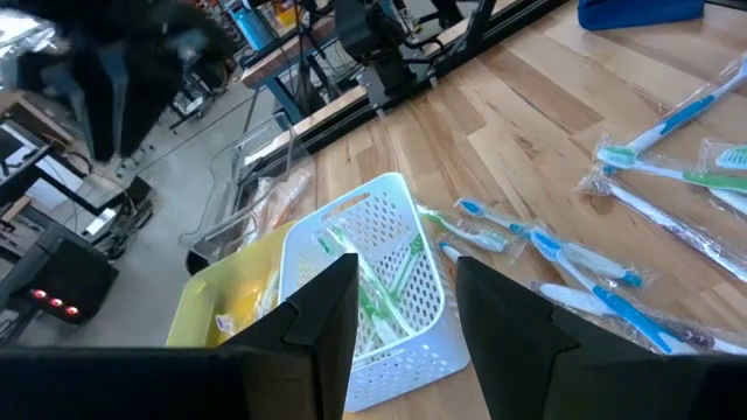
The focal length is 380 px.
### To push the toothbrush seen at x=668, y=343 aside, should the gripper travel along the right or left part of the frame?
right

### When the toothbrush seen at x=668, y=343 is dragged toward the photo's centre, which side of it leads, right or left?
left

